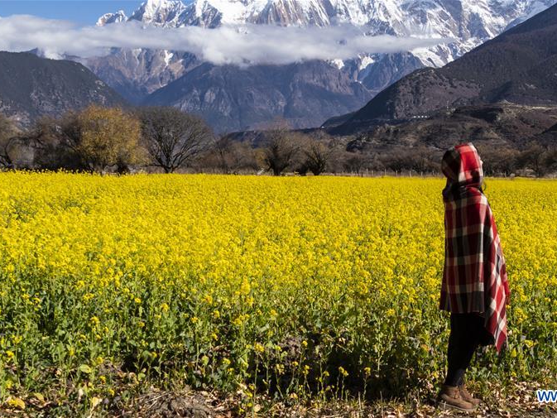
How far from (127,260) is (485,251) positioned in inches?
169

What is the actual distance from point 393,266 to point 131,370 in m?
3.70

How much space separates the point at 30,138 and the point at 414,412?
2519 inches

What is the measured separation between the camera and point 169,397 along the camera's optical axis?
15.9 ft

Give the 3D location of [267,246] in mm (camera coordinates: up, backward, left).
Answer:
(-592, -8728, 169)

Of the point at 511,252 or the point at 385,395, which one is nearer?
the point at 385,395

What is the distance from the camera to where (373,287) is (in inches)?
276

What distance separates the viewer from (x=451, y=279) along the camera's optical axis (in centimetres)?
466

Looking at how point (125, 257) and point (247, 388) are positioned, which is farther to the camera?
point (125, 257)

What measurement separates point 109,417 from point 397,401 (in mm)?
2555

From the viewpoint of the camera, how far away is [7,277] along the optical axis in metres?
6.48

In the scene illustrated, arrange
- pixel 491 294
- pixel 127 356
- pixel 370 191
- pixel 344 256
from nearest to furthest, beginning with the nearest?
pixel 491 294 < pixel 127 356 < pixel 344 256 < pixel 370 191

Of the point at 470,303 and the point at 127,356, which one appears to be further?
the point at 127,356

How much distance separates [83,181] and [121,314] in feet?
55.5

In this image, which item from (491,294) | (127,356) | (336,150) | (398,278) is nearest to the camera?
(491,294)

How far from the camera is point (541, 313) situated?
610 centimetres

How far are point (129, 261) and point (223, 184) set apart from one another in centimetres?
1667

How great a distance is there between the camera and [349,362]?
5547mm

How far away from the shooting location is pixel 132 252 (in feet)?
26.1

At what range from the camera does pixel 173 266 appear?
22.8ft

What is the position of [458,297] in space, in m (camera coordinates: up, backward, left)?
(-0.75, -4.59, -1.52)

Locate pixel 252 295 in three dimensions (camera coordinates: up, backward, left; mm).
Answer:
(-994, -6285, 292)

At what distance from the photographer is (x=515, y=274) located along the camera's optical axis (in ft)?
22.7
